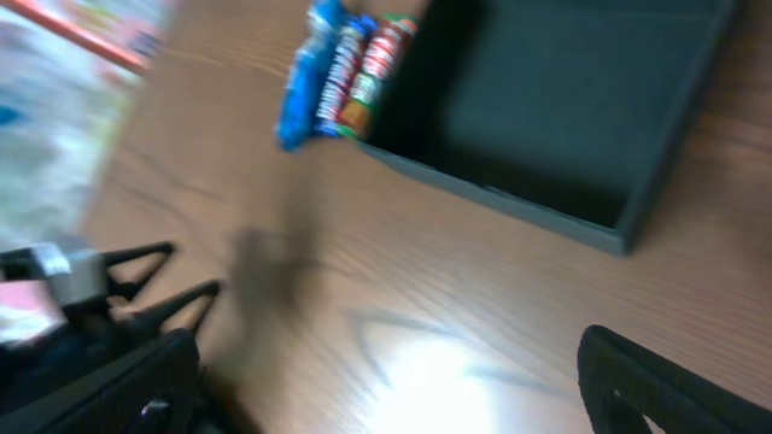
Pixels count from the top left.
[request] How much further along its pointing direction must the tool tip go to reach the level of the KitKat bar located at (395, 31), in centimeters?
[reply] It's 36.6 cm.
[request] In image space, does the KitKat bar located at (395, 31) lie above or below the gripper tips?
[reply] The KitKat bar located at (395, 31) appears above the gripper tips in the image.
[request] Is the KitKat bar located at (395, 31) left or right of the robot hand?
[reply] Confirmed: right.
